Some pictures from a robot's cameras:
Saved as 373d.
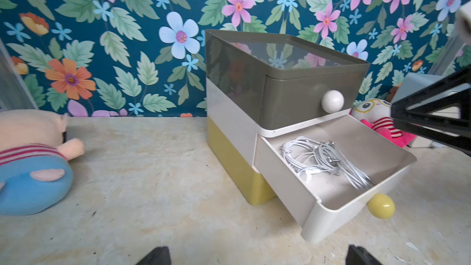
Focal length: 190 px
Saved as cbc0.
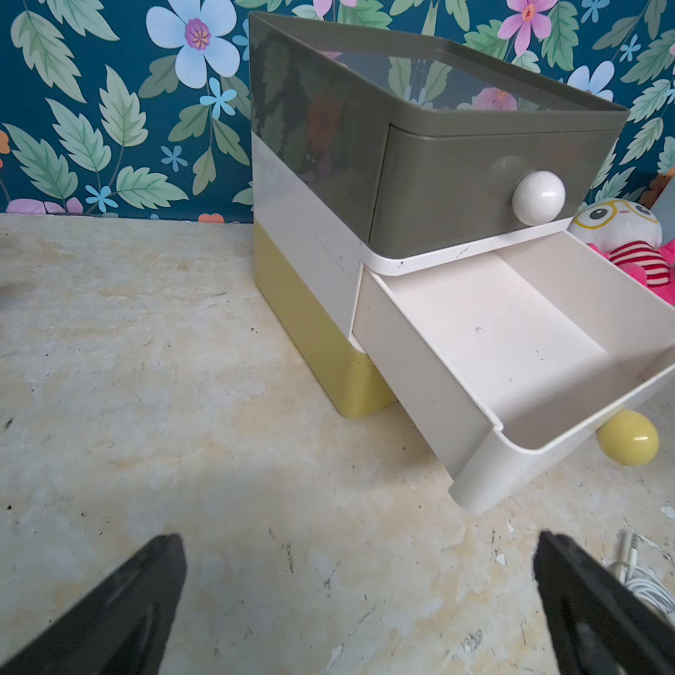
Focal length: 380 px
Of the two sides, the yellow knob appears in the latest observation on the right.
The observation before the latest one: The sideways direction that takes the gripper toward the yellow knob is right.
